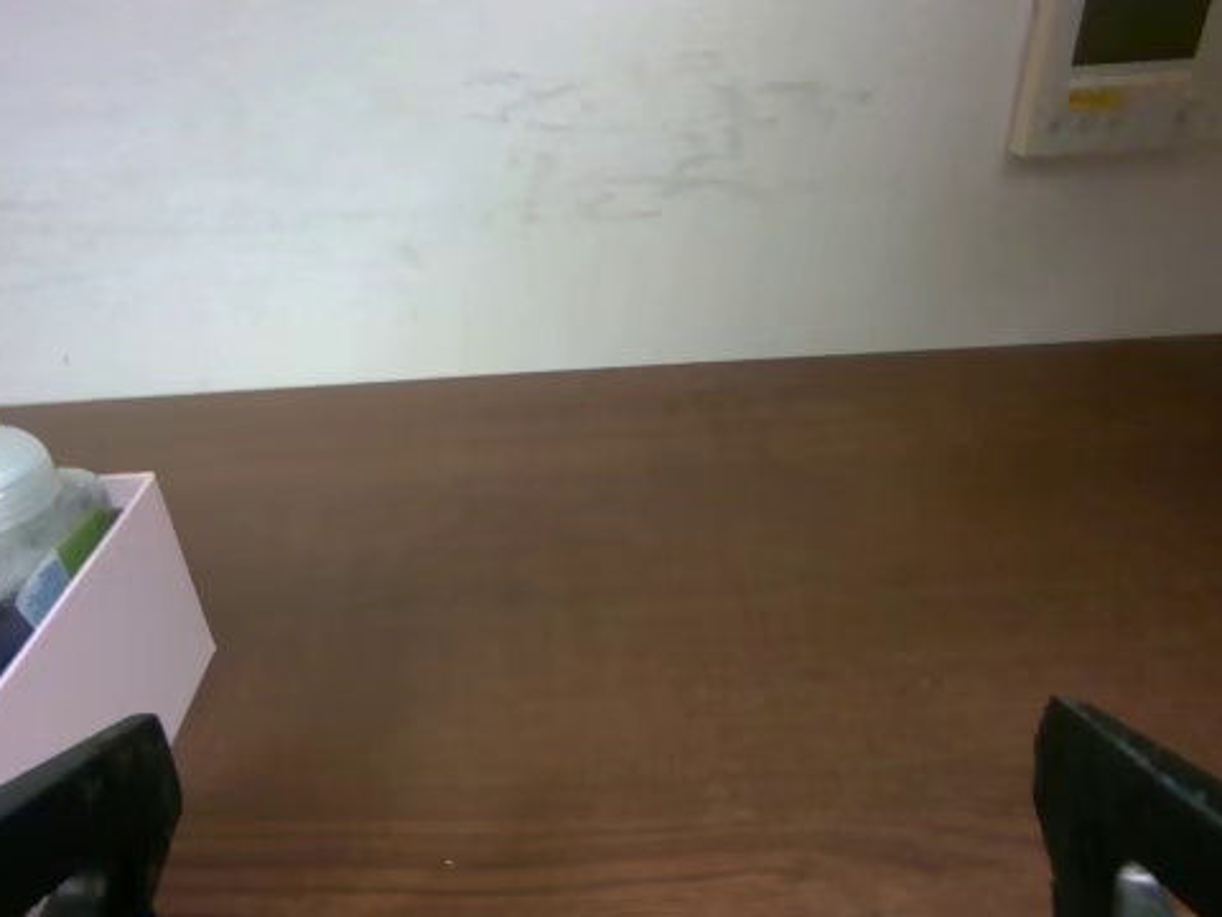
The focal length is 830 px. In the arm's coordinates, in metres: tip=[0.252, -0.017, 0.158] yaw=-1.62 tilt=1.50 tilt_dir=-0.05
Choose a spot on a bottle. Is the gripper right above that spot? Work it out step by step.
Bottle: pixel (11, 518)
Where the gripper would land: below the image
Error right in the image ≈ -0.183 m
Error up in the image ≈ 0.152 m
Image right, in the arm's axes = (cos(yaw), sin(yaw)) = (cos(-1.62), sin(-1.62)) = (-0.049, -0.999)
Image up, in the arm's axes = (-sin(yaw), cos(yaw)) = (0.999, -0.049)
Move = error right × image right + error up × image up = -0.183 × (-0.049, -0.999) + 0.152 × (0.999, -0.049) = (0.161, 0.175) m
Target = tip + move = (0.252, -0.017) + (0.161, 0.175) = (0.413, 0.158) m
Distance to move = √(0.161² + 0.175²) = 0.238 m
Lined up (within 0.02 m)? 0.238 ≥ 0.02, so no
